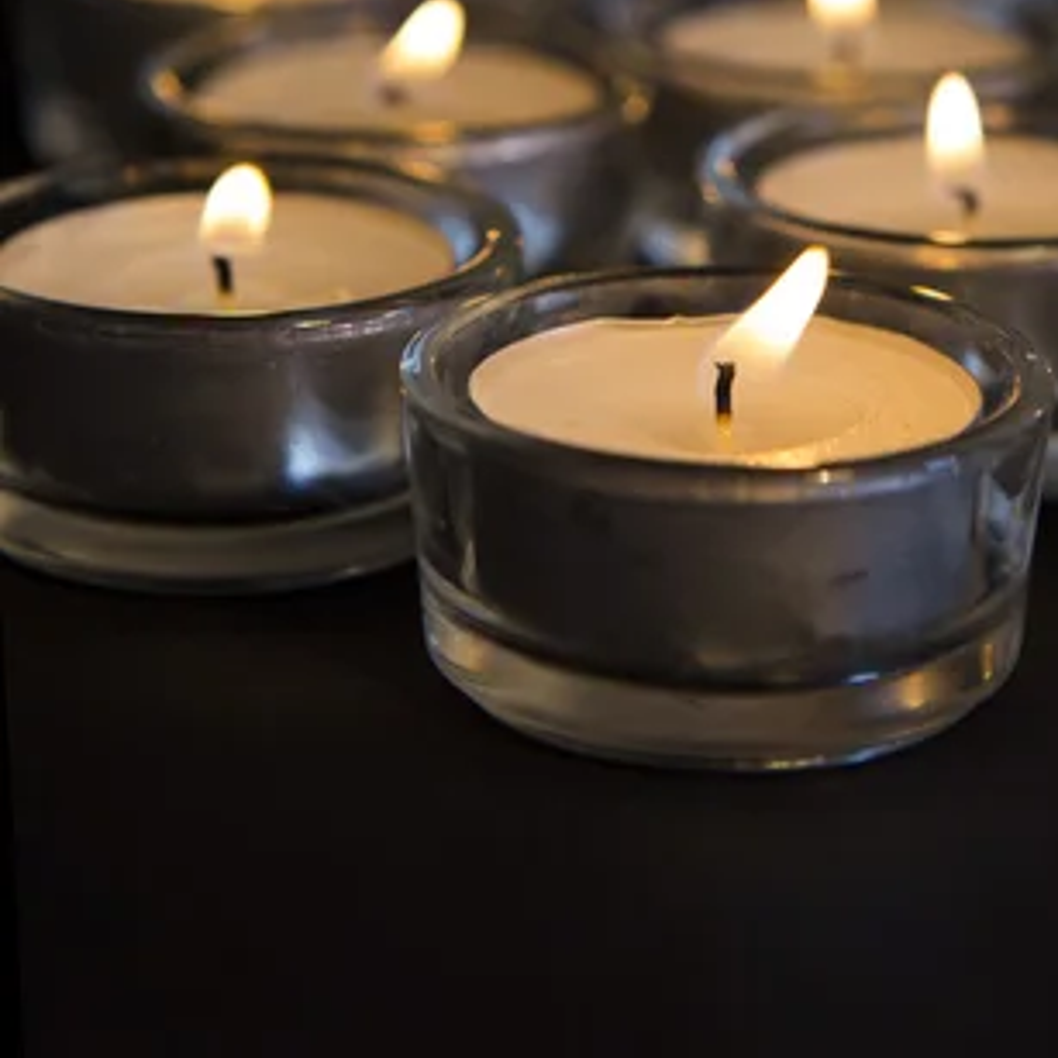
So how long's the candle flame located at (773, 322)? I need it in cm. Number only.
1.3
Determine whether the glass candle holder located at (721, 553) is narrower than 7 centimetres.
yes
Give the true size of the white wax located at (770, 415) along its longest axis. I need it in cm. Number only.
3.9
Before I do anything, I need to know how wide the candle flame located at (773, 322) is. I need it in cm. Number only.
0.5
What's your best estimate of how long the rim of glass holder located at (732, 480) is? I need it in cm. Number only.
4.9
